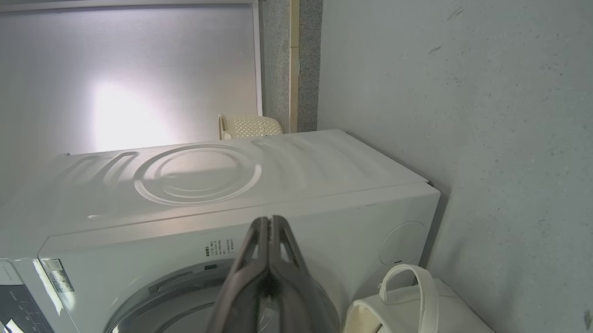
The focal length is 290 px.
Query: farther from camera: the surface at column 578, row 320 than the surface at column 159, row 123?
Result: No.
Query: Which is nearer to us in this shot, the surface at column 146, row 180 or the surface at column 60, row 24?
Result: The surface at column 146, row 180.
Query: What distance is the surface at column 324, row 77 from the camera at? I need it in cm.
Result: 108.8 cm.
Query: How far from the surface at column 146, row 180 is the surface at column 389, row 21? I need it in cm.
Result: 67.7 cm.
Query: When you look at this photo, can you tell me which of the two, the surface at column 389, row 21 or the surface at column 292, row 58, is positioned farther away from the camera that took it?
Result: The surface at column 292, row 58.
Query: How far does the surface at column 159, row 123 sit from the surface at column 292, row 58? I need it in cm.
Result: 65.3 cm.
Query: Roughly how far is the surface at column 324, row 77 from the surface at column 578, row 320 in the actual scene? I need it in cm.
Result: 92.1 cm.
